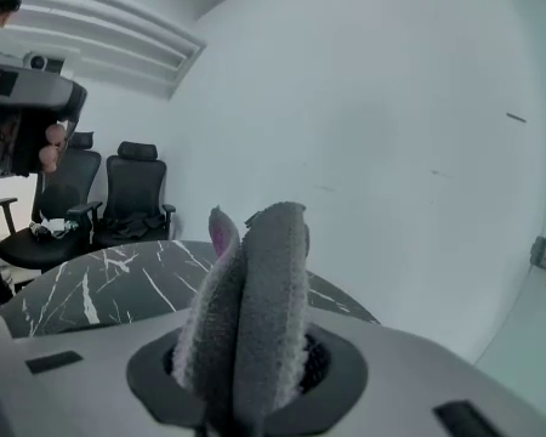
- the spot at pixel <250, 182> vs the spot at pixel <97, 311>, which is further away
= spot at pixel <250, 182>
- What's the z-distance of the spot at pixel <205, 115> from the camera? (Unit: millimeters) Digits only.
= 1095
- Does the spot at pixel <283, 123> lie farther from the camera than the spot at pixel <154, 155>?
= No
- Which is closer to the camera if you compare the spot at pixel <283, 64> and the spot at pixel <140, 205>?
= spot at pixel <283, 64>
